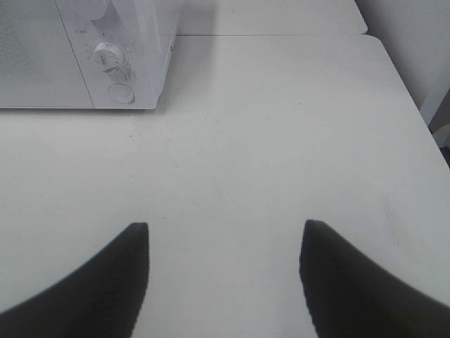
claw tip to the round button at [121, 93] distance:
432 mm
